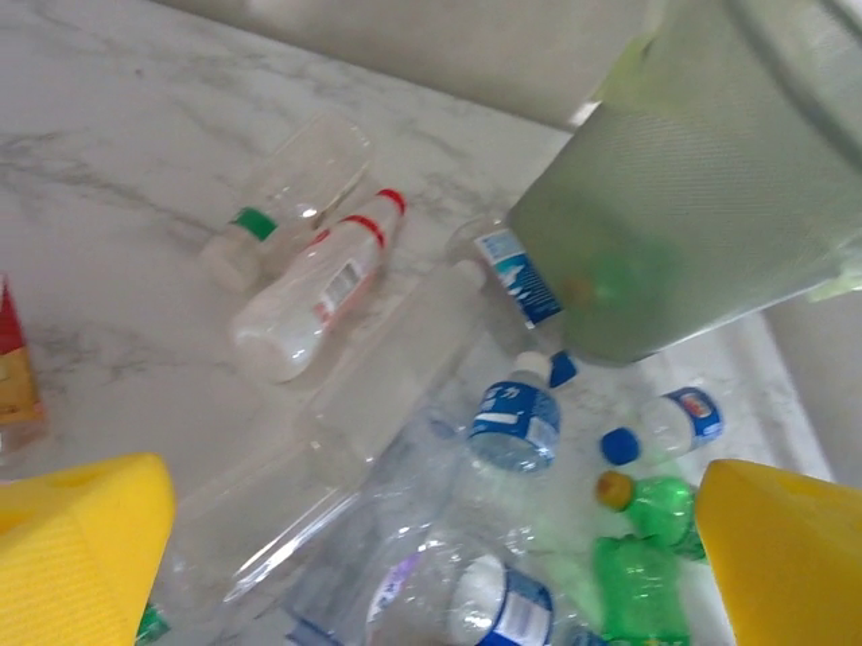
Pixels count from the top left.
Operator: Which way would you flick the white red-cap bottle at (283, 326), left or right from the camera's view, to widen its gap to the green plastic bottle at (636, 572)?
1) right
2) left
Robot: 2
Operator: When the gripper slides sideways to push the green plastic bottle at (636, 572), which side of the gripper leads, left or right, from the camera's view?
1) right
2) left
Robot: 1
